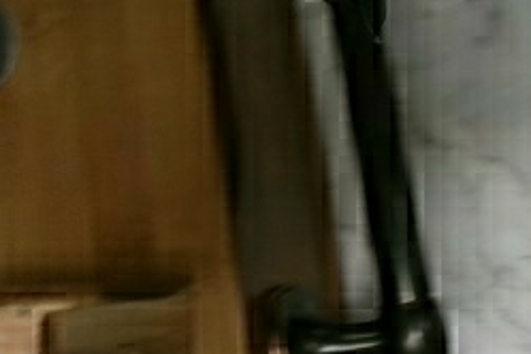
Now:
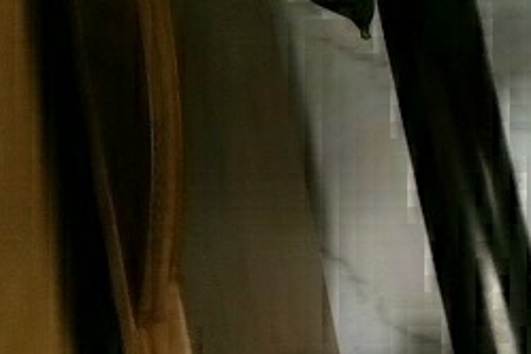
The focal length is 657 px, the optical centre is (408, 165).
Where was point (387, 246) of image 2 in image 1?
hidden
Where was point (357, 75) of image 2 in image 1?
hidden
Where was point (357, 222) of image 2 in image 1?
hidden
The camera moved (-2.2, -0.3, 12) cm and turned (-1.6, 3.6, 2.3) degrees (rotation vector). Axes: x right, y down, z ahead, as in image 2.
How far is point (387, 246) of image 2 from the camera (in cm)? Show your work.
In image 1: hidden, so can't triangulate
Depth: about 22.3 cm
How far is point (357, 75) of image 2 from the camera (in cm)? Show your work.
In image 1: hidden, so can't triangulate
Depth: about 22.7 cm
